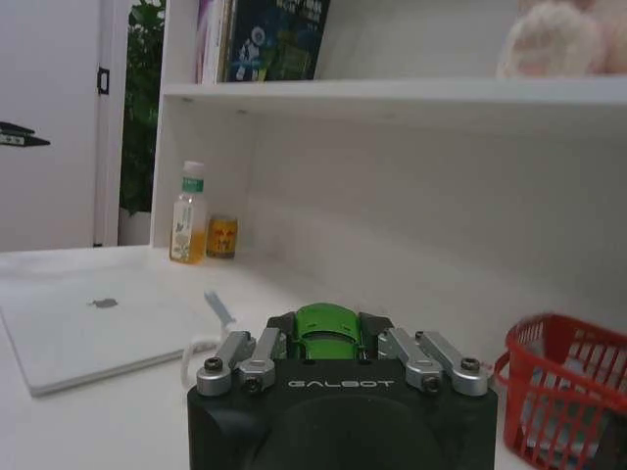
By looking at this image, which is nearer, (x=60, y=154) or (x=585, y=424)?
(x=585, y=424)

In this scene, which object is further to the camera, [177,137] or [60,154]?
[60,154]

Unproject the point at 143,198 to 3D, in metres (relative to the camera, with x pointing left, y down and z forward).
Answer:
(1.090, -0.264, 2.528)

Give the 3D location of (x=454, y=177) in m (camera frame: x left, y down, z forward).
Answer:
(-0.224, -0.093, 0.587)

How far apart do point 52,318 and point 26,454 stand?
0.214m

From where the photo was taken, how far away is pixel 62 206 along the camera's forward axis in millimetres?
1949

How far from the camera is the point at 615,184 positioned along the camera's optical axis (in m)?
0.444

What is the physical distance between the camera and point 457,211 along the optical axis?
58.7 centimetres

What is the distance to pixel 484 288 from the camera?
56.0 centimetres

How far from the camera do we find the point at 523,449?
0.374 meters

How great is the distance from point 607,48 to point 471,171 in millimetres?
255

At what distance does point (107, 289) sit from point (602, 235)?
2.214ft

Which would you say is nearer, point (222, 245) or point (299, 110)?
point (299, 110)

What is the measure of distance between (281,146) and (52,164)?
155.6 centimetres

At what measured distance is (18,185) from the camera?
5.974ft

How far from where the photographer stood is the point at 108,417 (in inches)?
13.70

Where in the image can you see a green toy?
(328, 321)

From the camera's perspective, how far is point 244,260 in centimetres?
87.1
